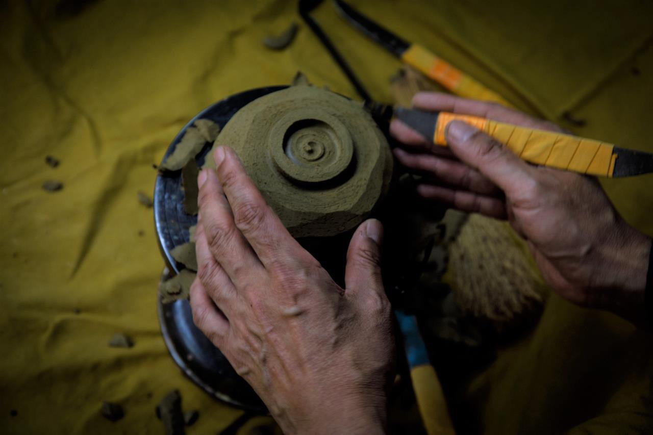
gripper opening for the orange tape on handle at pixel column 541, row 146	2.1 cm
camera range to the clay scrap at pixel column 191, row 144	42.3 cm
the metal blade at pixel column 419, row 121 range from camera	41.8 cm
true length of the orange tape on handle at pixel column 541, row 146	11.2 cm
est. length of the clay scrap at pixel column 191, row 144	4.9 cm
